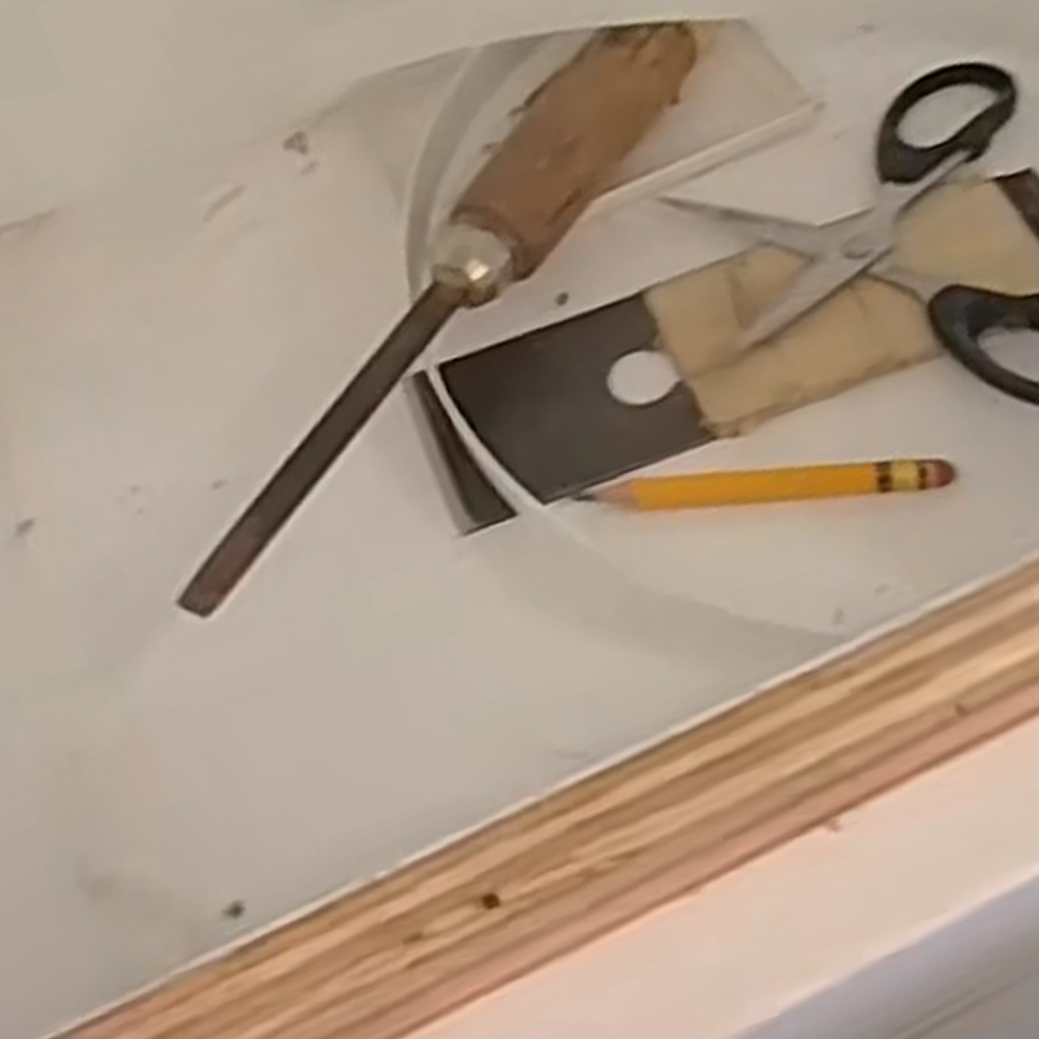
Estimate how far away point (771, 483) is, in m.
0.33
